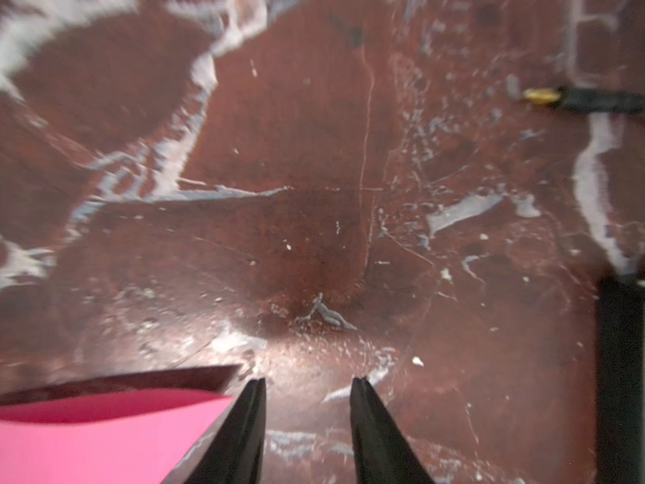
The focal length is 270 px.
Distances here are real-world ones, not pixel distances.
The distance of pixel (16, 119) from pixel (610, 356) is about 27.2 centimeters.
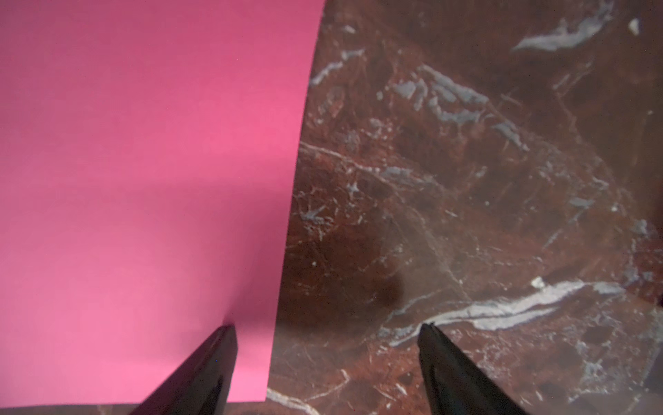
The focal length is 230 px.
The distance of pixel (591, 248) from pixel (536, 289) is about 3.1 centimeters.
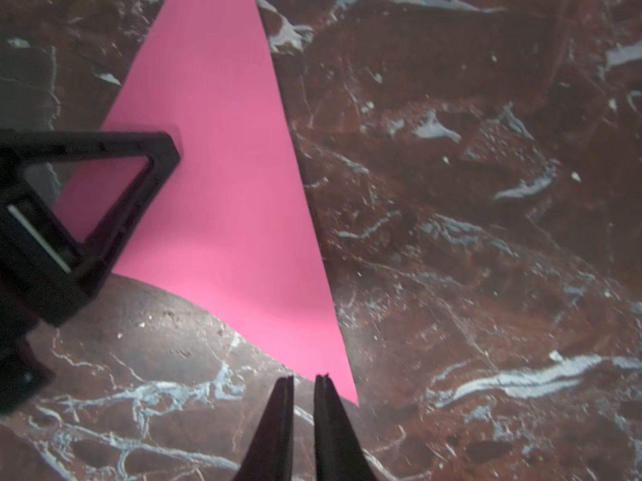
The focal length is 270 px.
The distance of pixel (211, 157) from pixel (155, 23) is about 7.1 centimeters.
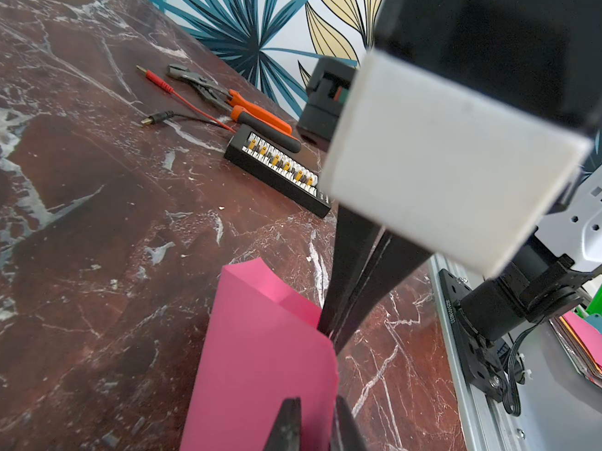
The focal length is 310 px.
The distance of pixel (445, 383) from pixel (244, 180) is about 30.1 centimeters.
